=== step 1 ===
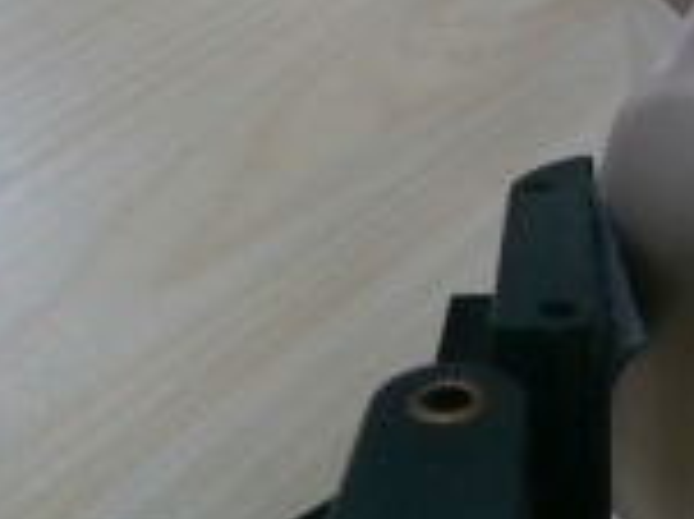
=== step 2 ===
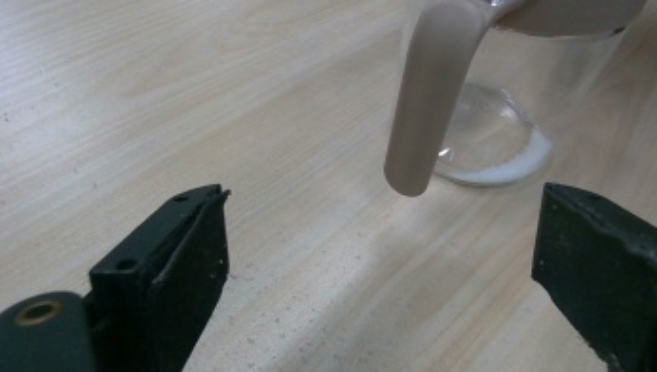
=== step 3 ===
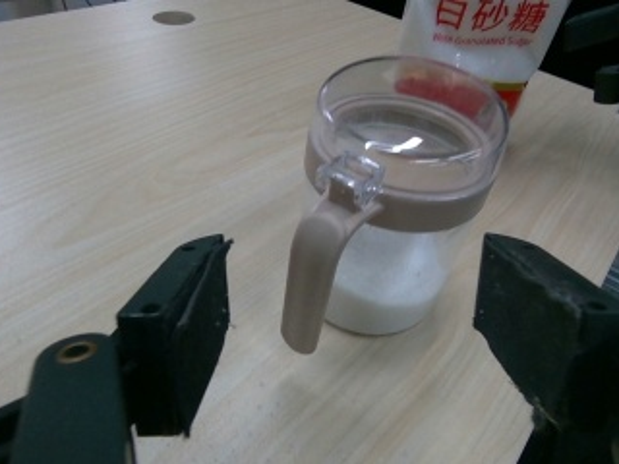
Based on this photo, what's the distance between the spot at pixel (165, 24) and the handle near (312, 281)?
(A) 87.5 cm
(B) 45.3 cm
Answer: B
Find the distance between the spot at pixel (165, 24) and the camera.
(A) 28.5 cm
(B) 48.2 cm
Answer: B
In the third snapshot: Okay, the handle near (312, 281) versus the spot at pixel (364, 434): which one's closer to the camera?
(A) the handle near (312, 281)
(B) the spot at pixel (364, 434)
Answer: A
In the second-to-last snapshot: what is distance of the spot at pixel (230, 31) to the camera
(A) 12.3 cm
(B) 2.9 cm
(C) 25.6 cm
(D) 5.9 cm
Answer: C
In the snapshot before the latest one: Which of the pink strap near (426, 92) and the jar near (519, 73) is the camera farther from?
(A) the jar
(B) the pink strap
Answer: A
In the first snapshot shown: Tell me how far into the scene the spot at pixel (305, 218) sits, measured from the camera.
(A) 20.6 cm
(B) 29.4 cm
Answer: A
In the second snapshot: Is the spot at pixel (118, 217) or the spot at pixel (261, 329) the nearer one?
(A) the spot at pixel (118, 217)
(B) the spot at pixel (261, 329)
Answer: B
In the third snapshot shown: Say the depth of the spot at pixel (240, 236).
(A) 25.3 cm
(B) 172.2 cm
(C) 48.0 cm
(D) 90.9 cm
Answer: A
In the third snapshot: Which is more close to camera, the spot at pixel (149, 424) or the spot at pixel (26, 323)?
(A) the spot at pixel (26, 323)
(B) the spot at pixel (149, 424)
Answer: B
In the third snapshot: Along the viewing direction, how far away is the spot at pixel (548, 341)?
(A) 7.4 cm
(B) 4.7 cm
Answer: A
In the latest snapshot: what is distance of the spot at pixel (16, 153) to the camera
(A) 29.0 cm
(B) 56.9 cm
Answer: A
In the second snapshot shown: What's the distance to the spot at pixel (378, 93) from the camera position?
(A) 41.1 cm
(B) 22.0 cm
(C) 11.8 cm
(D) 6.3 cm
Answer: B
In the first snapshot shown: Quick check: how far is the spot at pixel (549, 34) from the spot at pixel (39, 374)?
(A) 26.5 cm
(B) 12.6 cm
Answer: B
